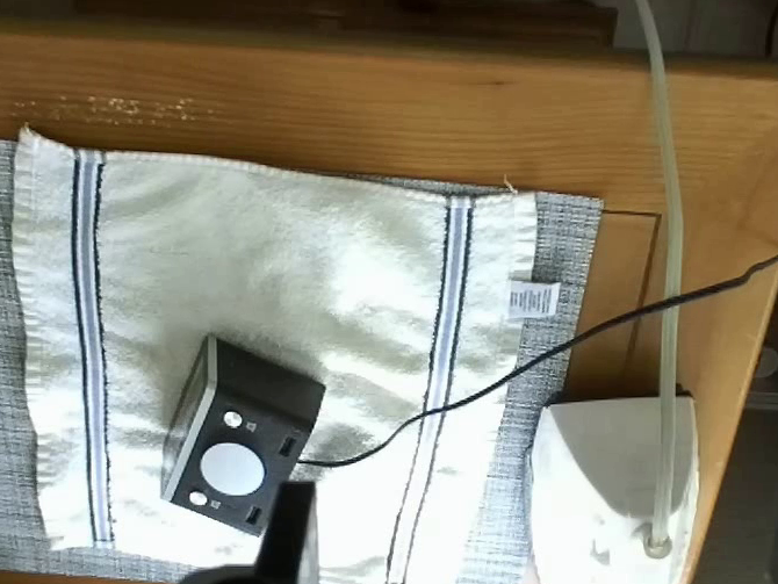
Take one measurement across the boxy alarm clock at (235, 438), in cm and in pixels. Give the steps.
True size ≈ 10.8 cm
Endpoints: (204, 516), (267, 360)
Size in the image = √((267 − 204)² + (516 − 360)²) = 168 px
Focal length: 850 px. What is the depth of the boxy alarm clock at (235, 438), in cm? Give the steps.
Distance = focal length × true size / size in the image = 850 × 10.8 / 168 = 54.6 cm
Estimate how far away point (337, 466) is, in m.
0.598
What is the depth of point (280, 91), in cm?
48.1
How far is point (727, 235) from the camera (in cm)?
52.0
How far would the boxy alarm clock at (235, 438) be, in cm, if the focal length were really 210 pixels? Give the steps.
Distance = focal length × true size / size in the image = 210 × 10.8 / 168 = 13.5 cm
